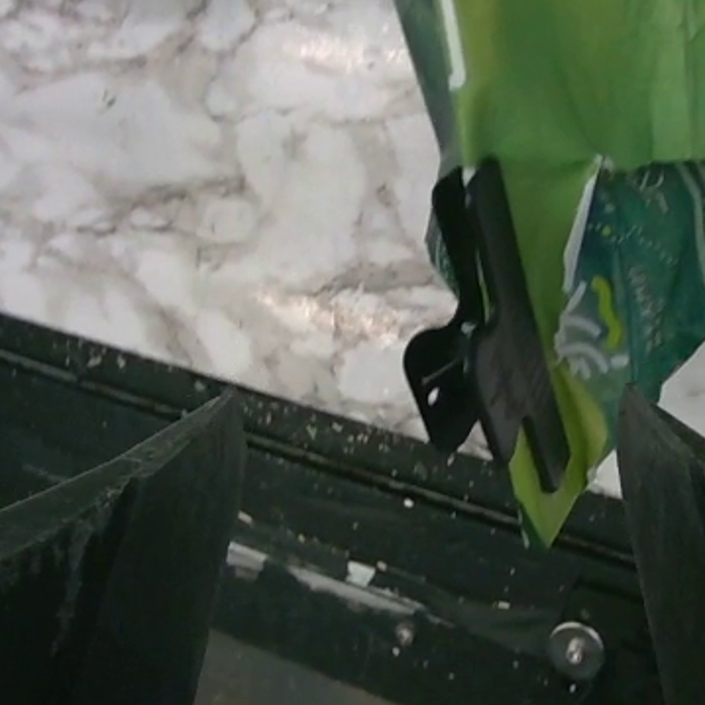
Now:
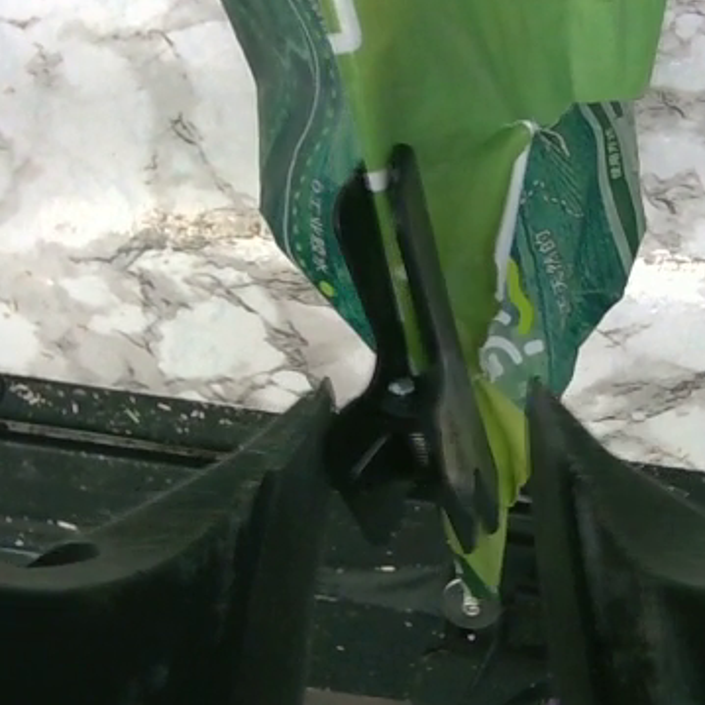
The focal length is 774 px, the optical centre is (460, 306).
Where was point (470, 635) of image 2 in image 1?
[571, 685]
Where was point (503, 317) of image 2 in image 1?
[593, 327]
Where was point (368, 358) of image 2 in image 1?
hidden
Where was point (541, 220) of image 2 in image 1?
[635, 258]
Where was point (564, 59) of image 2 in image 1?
[649, 122]
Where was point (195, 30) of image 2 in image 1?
[405, 120]
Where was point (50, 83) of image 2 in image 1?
[294, 155]
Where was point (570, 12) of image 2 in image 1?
[656, 88]
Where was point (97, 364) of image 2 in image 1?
[291, 380]
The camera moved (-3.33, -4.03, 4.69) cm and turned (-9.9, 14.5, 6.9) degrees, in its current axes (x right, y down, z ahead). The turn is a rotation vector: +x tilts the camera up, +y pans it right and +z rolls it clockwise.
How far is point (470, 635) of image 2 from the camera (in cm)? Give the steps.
Same point in image 1: (571, 685)
Lens distortion: small
With the camera's turn undone = (571, 685) rotated by (9.9, -14.5, -6.9) degrees = (407, 524)
Disparity in y = 524 − 635 = -111 px
Pixels from centre = 524 − 306 = 218 px
Depth = (focal length × move down − pixels from centre × move ahead) ÷ disparity = (774 × (-4.03) − 218 × 4.69) ÷ (-111) = (-3119.22 − 1022.42) ÷ (-111) = -4141.64 ÷ (-111) = 37.3 cm
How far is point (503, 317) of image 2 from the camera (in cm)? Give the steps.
Same point in image 1: (593, 327)
Lens distortion: small
With the camera's turn undone = (593, 327) rotated by (9.9, -14.5, -6.9) degrees = (389, 188)
Disparity in y = 188 − 317 = -129 px
Pixels from centre = 188 − 306 = -118 px
Depth = (focal length × move down − pixels from centre × move ahead) ÷ disparity = (774 × (-4.03) − (-118) × 4.69) ÷ (-129) = (-3119.22 − (-553.42)) ÷ (-129) = -2565.8 ÷ (-129) = 19.9 cm
